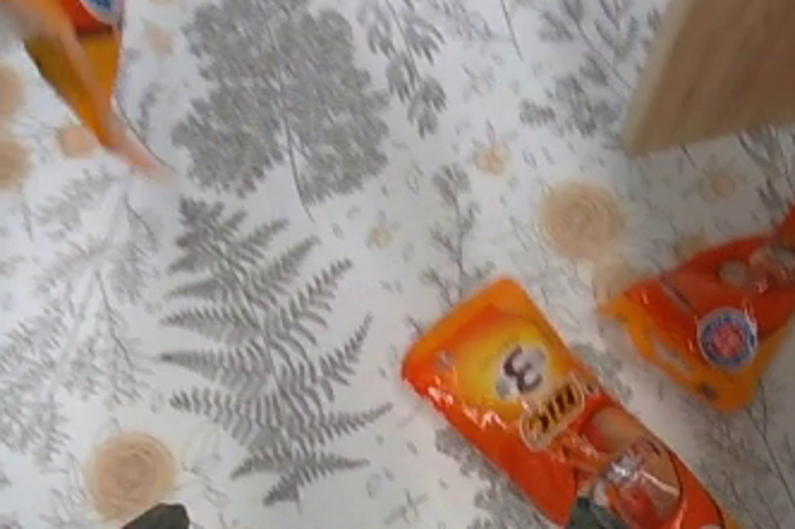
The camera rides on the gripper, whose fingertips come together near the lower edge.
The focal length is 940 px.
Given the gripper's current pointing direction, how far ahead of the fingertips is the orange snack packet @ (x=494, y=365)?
0.187 meters forward.
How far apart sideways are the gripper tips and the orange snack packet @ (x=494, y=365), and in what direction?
0.046 meters to the right or so.
